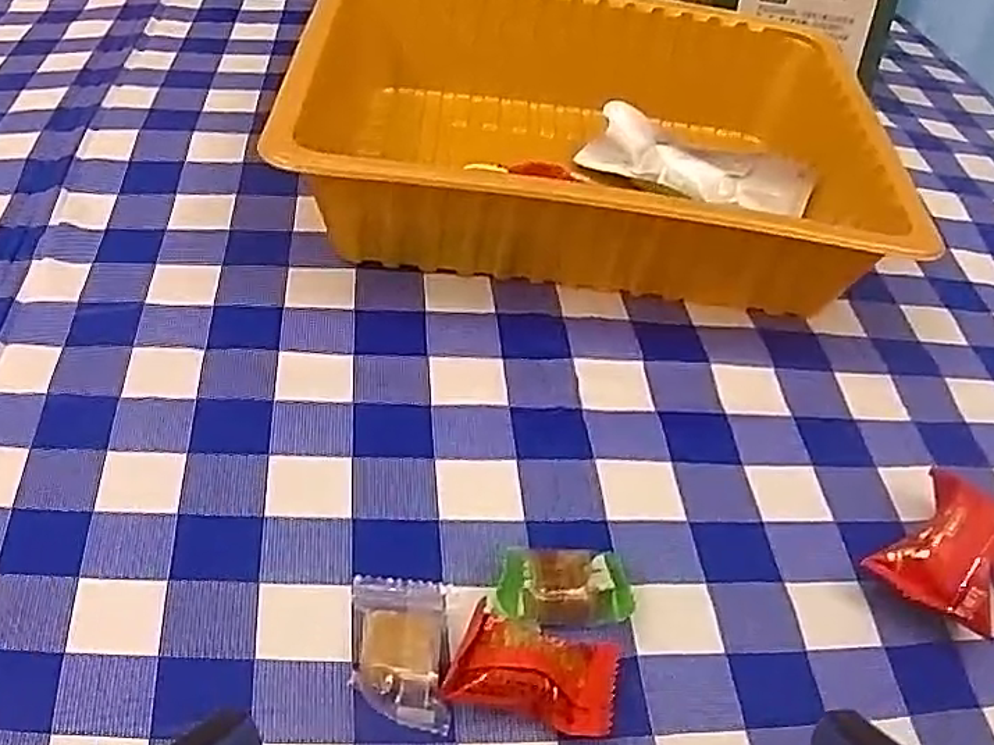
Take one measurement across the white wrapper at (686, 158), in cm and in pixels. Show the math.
Physical size ≈ 10.4 cm
Endpoints: (599, 134), (809, 193)
Size in pixels = √((809 − 599)² + (193 − 134)²) = 218 px
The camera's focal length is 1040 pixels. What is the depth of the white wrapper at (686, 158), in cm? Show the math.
Distance from the camera = focal length × physical size ÷ size in pixels = 1040 × 10.4 ÷ 218 = 49.6 cm
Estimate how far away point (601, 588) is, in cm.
30.2
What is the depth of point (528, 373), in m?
0.386
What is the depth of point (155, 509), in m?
0.313
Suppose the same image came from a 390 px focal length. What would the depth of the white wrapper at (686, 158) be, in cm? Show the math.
Distance from the camera = focal length × physical size ÷ size in pixels = 390 × 10.4 ÷ 218 = 18.6 cm
